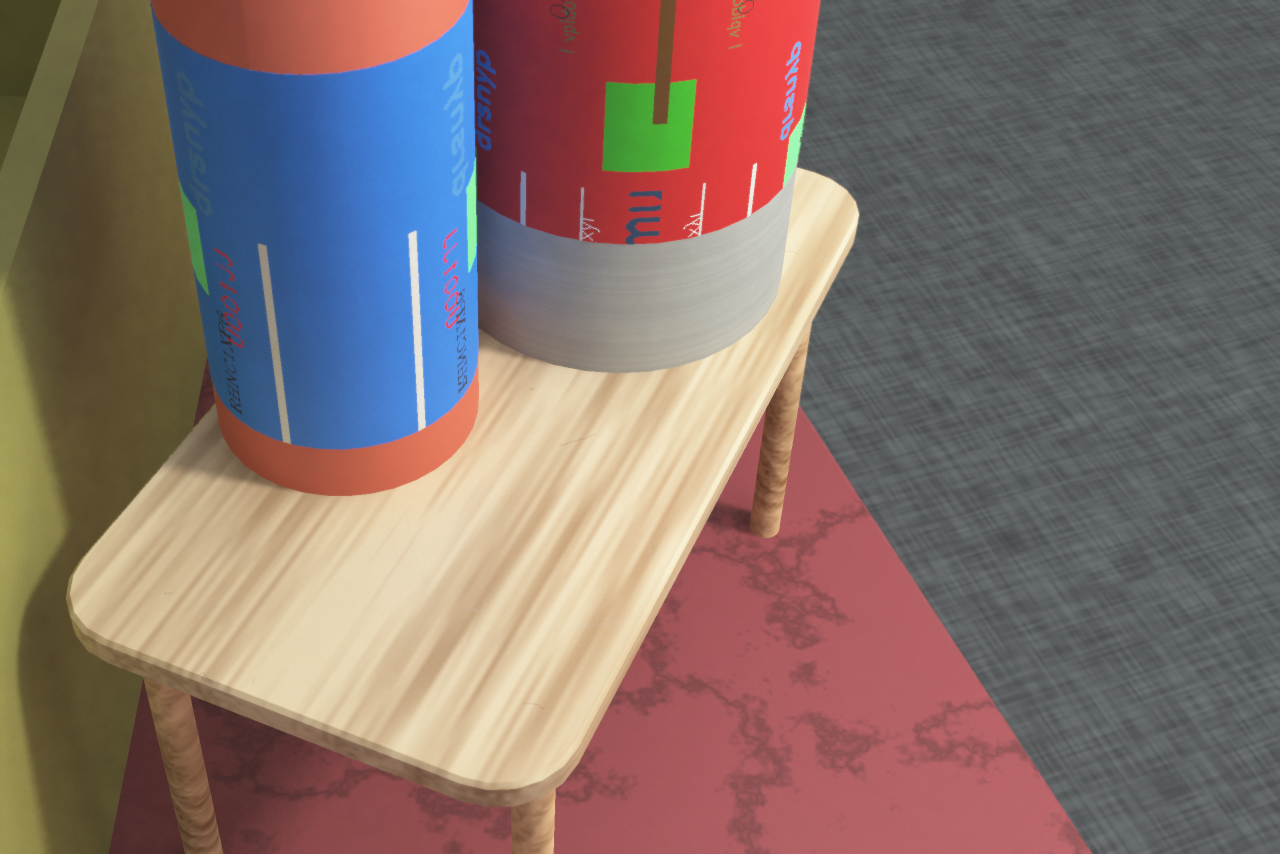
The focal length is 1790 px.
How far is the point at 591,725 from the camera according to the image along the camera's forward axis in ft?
1.187

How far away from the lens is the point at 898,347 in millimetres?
1636

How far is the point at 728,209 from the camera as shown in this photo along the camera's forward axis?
40.8cm

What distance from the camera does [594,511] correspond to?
401 mm

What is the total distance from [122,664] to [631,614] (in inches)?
4.18

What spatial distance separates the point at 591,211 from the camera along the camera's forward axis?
0.399 m

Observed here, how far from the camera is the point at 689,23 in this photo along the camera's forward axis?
36.6cm

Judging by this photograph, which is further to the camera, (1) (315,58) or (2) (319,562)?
(2) (319,562)

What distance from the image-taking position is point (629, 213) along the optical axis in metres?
0.399

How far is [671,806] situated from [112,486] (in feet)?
0.567

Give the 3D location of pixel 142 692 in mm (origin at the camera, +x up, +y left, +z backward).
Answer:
(-75, 141, -508)

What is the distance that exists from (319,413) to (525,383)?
0.063 meters

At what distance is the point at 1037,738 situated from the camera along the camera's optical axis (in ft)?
4.378

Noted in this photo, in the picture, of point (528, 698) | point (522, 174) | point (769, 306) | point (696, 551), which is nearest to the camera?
point (528, 698)

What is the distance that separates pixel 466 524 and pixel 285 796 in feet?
0.437

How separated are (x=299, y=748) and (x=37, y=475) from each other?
132 millimetres

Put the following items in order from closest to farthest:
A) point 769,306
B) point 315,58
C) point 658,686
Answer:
1. point 315,58
2. point 769,306
3. point 658,686

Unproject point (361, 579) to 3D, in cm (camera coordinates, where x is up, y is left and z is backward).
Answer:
(-3.3, 6.0, -38.3)

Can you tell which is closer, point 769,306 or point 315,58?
point 315,58

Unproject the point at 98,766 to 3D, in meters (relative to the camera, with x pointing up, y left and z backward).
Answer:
(-0.087, 0.139, -0.459)

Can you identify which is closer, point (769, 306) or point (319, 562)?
point (319, 562)

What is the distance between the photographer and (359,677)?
0.365m

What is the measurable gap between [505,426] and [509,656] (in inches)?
2.65
